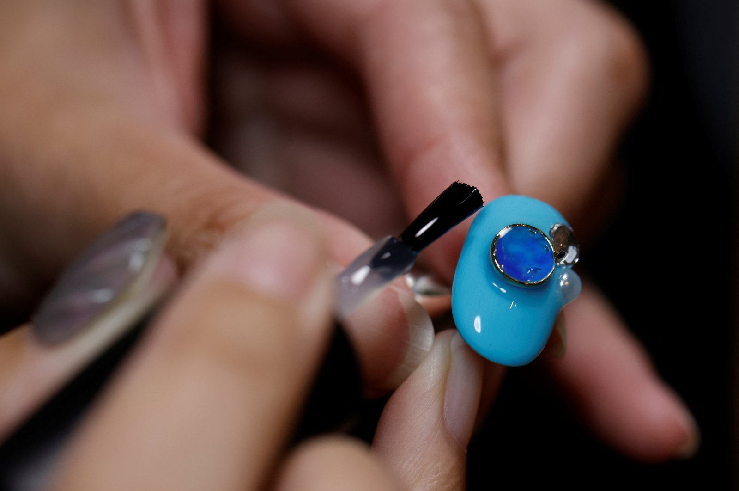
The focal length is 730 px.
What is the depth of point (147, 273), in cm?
6.6
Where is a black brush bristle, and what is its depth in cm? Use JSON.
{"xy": [442, 215], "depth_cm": 7.3}
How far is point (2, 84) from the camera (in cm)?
10.5
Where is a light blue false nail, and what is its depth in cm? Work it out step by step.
Location: (513, 279)
Opposite edges: (496, 361), (533, 199)
Size in pixels = √((533 − 496)² + (361 − 199)²) = 166 px
Physical size ≈ 1.7 cm
Depth = focal length × physical size / size in pixels = 730 × 1.7 / 166 = 7.5 cm
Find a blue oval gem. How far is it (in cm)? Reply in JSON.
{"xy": [523, 254], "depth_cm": 7.3}
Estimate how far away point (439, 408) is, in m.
0.077
